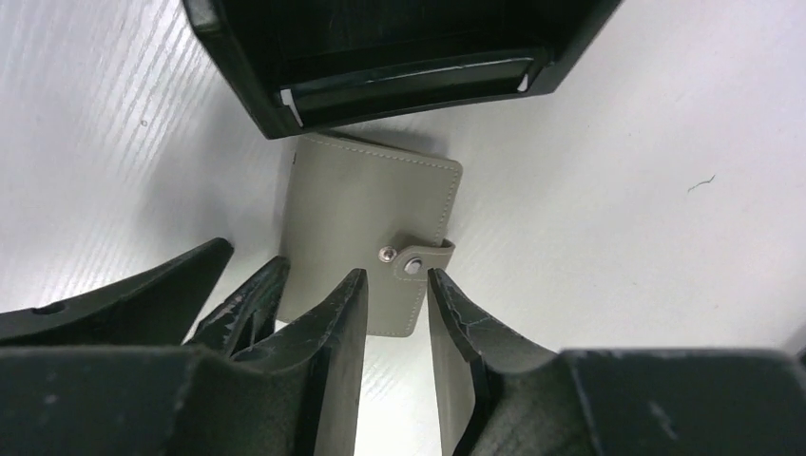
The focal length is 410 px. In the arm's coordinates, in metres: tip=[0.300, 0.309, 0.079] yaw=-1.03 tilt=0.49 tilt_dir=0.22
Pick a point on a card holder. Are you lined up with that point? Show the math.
Card holder: at (371, 190)
Going straight down, the gripper lands at: (378, 218)
Offset right in the image ≈ -0.003 m
Offset up in the image ≈ 0.014 m
Image right, in the arm's axes = (cos(yaw), sin(yaw)) = (cos(-1.03), sin(-1.03)) = (0.515, -0.857)
Image up, in the arm's axes = (-sin(yaw), cos(yaw)) = (0.857, 0.515)
Move = offset right × image right + offset up × image up = -0.003 × (0.515, -0.857) + 0.014 × (0.857, 0.515) = (0.010, 0.010) m
New position = tip + move = (0.300, 0.309) + (0.010, 0.010) = (0.310, 0.319) m
Length of the move = √(0.010² + 0.010²) = 0.014 m
Lined up (within 0.02 m)? 0.014 < 0.02, so yes
